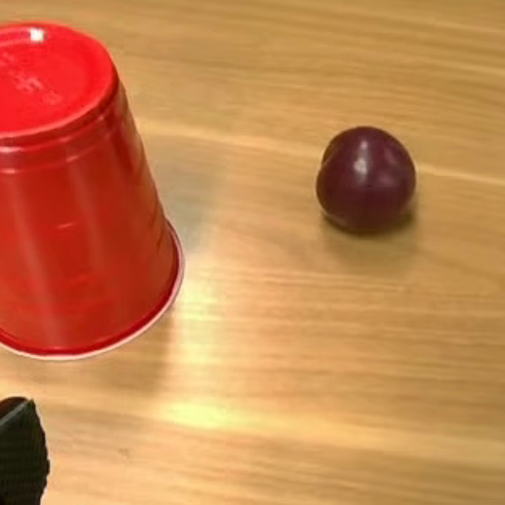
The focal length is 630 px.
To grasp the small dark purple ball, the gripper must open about 1.9 inches.
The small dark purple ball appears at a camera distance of 12.0 inches.
